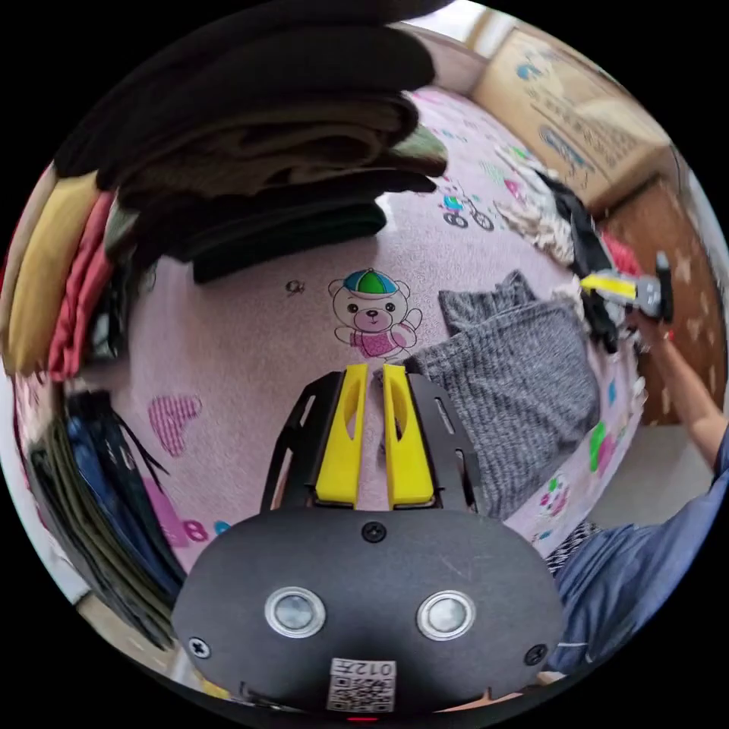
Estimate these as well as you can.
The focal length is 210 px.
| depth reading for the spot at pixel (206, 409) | 24 cm |
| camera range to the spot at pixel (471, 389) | 30 cm |
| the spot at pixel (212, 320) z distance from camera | 25 cm |
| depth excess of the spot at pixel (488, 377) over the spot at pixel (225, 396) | 6 cm |
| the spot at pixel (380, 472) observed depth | 27 cm |
